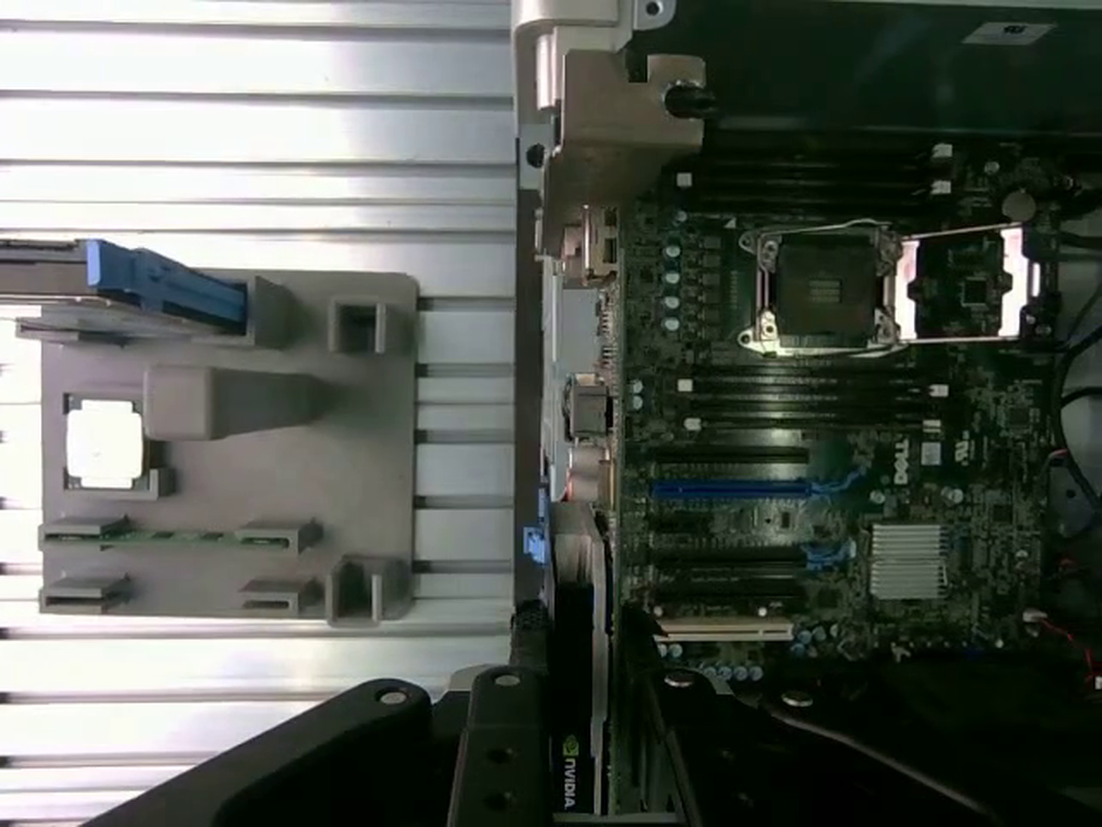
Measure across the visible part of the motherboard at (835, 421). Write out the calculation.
Physical size ≈ 30.0 cm
Opposite edges: (833, 151), (837, 661)
Apparent size = √((837 − 833)² + (661 − 151)²) = 510 px
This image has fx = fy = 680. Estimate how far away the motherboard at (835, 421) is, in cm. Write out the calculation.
Depth = focal length × physical size ÷ apparent size = 680 × 30.0 ÷ 510 = 40.0 cm
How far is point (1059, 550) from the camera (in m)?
0.406
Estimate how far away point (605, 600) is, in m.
0.135
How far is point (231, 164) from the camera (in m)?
0.400
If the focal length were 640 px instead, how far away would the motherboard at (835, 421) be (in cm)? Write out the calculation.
Depth = focal length × physical size ÷ apparent size = 640 × 30.0 ÷ 510 = 37.6 cm
